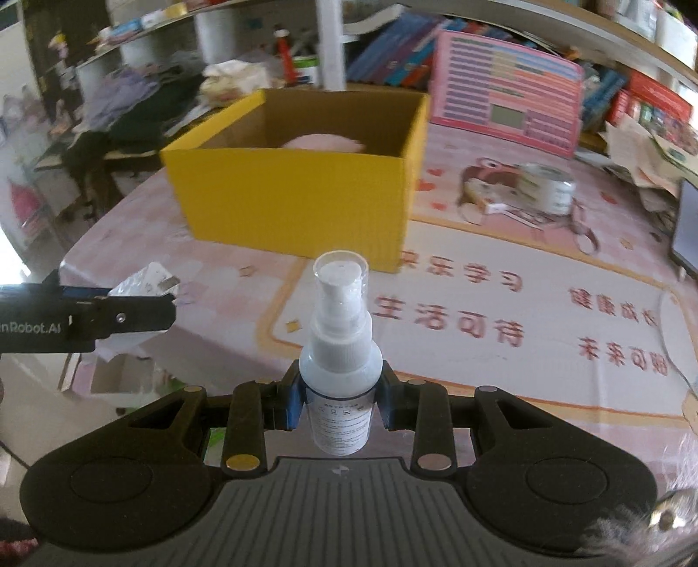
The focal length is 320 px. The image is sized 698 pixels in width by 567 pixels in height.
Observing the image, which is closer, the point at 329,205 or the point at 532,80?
the point at 329,205

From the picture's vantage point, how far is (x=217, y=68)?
1.734 ft

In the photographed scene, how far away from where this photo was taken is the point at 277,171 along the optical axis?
0.825 feet

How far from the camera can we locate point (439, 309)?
0.273m

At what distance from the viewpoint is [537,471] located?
0.046 meters

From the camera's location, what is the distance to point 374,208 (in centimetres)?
25.3

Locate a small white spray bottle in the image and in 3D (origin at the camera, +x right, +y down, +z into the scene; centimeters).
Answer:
[339, 349], at (0.0, 1.8, 9.8)

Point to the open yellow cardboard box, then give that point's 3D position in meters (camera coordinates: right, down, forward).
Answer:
(296, 196), at (-0.036, -0.079, 0.267)

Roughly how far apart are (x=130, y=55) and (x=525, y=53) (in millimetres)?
1210

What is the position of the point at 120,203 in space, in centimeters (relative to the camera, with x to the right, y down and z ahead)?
(-36.3, -14.3, 43.9)

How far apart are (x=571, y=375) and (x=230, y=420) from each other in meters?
0.273

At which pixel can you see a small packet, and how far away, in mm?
(495, 209), 360 mm

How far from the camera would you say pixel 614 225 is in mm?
355

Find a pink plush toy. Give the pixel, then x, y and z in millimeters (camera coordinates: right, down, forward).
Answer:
[323, 142], at (-18, -170, 350)

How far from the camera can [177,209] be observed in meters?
0.403

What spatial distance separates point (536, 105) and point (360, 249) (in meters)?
0.531

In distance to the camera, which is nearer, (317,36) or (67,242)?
(317,36)

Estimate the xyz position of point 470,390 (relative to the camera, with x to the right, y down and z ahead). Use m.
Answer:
(0.099, 0.076, 0.222)

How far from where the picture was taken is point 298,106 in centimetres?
40.4

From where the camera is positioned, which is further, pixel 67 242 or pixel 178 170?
pixel 67 242

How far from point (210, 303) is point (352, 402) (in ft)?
0.727
